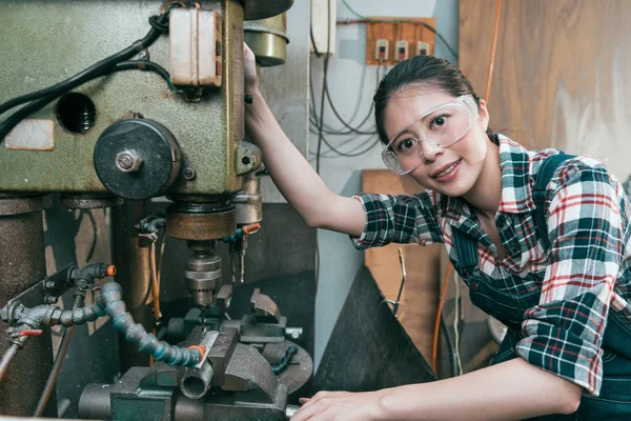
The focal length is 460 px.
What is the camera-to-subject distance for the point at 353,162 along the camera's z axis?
224 centimetres

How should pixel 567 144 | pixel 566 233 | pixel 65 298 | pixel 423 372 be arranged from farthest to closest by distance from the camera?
1. pixel 567 144
2. pixel 65 298
3. pixel 423 372
4. pixel 566 233

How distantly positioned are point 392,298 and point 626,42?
152 centimetres

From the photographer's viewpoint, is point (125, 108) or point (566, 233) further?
point (566, 233)

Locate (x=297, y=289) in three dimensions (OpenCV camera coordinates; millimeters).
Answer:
(-68, 295, 1722)

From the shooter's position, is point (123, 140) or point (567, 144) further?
point (567, 144)

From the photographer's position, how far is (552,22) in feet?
6.64

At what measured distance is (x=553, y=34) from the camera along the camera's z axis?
6.66 feet

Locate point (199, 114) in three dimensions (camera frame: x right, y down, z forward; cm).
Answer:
(-18, -15, 70)

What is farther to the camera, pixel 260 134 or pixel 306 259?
pixel 306 259

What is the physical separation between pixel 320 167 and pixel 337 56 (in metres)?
0.52

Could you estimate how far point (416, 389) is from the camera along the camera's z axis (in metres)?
0.79

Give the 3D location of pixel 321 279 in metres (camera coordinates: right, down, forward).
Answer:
(0.03, 0.34, 2.31)

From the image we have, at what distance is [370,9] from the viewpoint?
212 centimetres

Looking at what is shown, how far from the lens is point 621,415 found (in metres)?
1.01

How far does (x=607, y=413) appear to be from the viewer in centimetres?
102

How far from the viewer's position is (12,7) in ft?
2.27

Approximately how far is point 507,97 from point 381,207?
1140mm

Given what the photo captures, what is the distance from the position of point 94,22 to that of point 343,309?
4.53 ft

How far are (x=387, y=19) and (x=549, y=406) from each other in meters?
1.79

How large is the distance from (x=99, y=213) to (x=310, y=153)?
106 centimetres

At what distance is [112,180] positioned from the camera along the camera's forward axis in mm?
661

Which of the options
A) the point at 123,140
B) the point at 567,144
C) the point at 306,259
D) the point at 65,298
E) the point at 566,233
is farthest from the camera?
the point at 567,144
